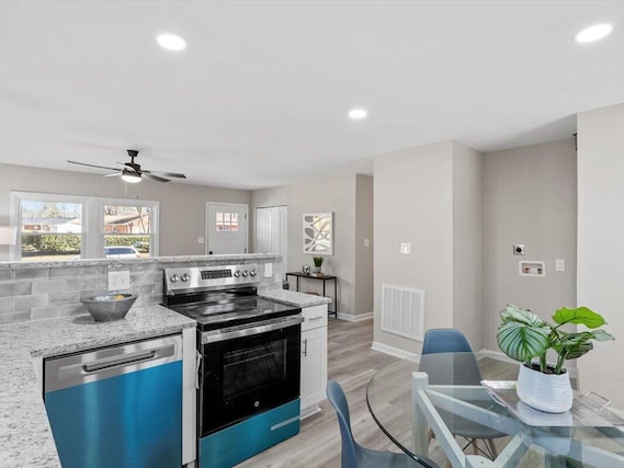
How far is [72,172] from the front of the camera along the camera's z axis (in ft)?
18.7

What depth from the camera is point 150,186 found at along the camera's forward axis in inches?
256

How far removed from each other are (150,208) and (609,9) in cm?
671

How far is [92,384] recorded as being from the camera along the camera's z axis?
161cm

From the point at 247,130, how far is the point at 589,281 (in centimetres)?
328

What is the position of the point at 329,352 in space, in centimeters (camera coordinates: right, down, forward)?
(21, 143, 414)

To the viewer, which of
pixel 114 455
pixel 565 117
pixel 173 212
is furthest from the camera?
pixel 173 212

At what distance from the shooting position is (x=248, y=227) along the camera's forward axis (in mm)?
8047

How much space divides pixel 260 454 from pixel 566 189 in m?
3.76

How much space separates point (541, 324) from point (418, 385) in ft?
2.39

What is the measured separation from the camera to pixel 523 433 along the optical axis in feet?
4.31

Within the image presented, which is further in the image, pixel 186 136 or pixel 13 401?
pixel 186 136

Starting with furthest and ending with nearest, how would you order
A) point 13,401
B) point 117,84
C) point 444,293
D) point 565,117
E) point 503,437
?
point 444,293
point 565,117
point 117,84
point 503,437
point 13,401

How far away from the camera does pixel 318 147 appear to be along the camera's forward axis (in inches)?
160

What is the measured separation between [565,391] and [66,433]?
2107 mm

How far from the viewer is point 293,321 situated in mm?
2341

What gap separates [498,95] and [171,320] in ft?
8.95

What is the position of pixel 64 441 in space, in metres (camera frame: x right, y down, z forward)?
(-1.10, 0.92, 1.53)

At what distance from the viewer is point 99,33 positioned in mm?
1799

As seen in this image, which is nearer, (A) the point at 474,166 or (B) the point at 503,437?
(B) the point at 503,437

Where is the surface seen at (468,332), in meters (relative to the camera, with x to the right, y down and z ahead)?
(1.75, 1.10, 3.82)

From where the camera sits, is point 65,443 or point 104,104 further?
point 104,104

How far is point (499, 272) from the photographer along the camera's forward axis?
13.2 feet
